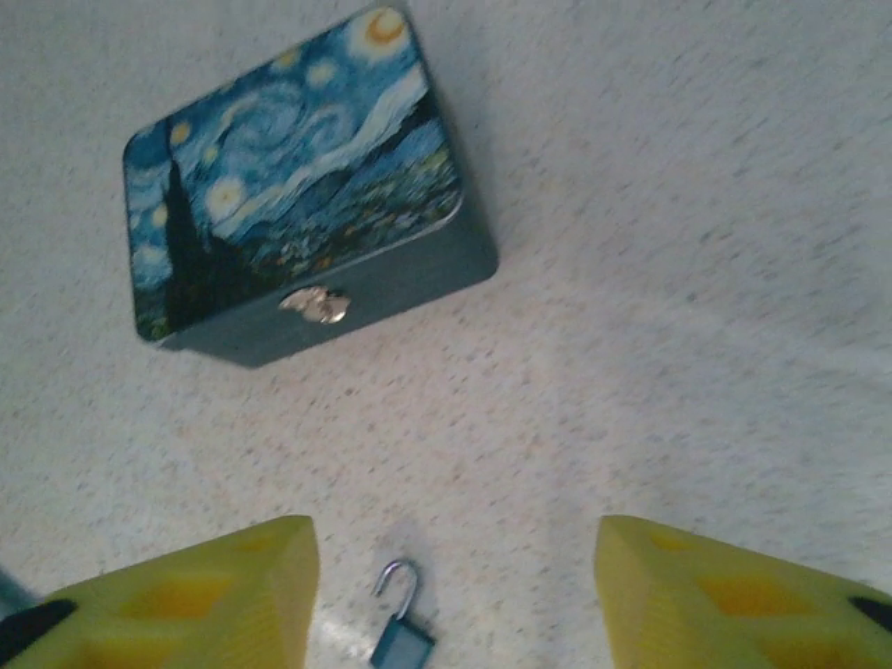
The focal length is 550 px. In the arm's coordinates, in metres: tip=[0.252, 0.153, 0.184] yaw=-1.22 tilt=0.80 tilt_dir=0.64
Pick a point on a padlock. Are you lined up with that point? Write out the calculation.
Padlock: pixel (400, 639)
Going straight down, the gripper lands at: (565, 520)
Gap right in the image ≈ -0.079 m
Gap up in the image ≈ -0.052 m
Image right, in the arm's axes = (cos(yaw), sin(yaw)) = (cos(-1.22), sin(-1.22)) = (0.344, -0.939)
Image up, in the arm's axes = (-sin(yaw), cos(yaw)) = (0.939, 0.344)
Move = gap right × image right + gap up × image up = -0.079 × (0.344, -0.939) + (-0.052) × (0.939, 0.344) = (-0.076, 0.056) m
Goal = tip + move = (0.252, 0.153) + (-0.076, 0.056) = (0.176, 0.209) m
Length of the move = √((-0.076)² + 0.056²) = 0.094 m
Lined up (within 0.02 m)? 0.094 ≥ 0.02, so no
